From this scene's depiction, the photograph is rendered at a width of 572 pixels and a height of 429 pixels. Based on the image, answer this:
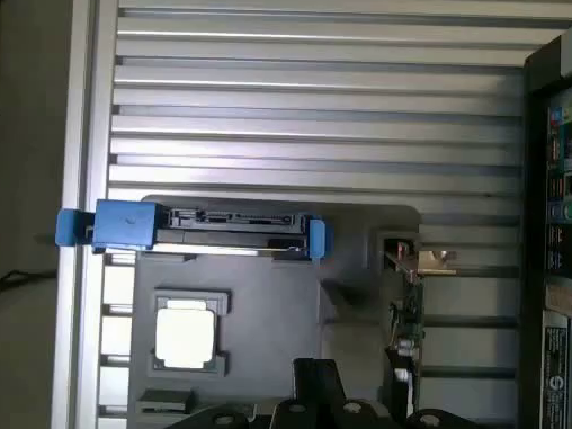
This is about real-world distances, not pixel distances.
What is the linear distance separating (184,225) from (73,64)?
23.8 centimetres

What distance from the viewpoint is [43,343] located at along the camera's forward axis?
118.1 cm

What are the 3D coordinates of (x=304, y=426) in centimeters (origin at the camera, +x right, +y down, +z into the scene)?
(0.4, 4.6, 9.6)

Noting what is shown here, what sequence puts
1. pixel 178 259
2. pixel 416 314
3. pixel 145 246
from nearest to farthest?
pixel 145 246, pixel 416 314, pixel 178 259

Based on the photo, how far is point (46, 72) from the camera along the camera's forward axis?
1.198 metres

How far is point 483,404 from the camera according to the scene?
350 mm

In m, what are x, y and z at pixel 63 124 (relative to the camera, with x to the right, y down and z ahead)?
(-0.611, -0.248, 1.194)

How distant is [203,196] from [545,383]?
0.962 ft

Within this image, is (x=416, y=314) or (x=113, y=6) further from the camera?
(x=113, y=6)

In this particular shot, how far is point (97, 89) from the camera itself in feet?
1.161

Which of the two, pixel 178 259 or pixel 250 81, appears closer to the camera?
pixel 178 259

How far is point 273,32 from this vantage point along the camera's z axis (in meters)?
0.355

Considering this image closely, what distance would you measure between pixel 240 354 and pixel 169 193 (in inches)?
5.42

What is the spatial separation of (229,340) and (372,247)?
0.131m

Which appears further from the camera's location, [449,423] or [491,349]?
[491,349]

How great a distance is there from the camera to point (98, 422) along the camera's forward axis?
34.8 centimetres

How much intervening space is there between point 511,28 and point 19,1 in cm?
134.0

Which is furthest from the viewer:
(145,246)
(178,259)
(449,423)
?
(178,259)

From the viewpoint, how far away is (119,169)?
35.4 cm

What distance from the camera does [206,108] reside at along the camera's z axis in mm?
355

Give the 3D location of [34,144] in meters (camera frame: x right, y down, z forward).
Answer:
(-0.690, -0.192, 1.191)

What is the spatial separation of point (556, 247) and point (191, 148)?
0.282m

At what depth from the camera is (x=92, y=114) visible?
358 millimetres
